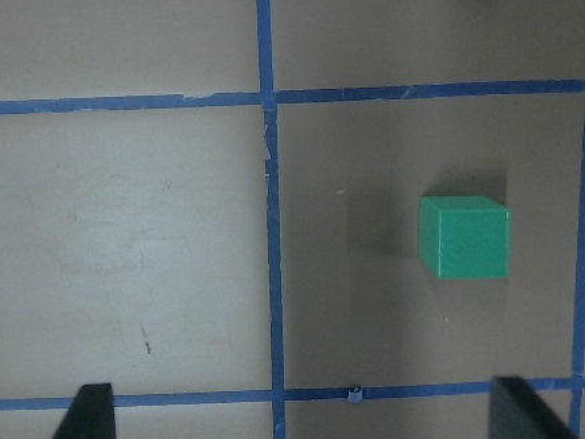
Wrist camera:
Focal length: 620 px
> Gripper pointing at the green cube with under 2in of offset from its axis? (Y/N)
N
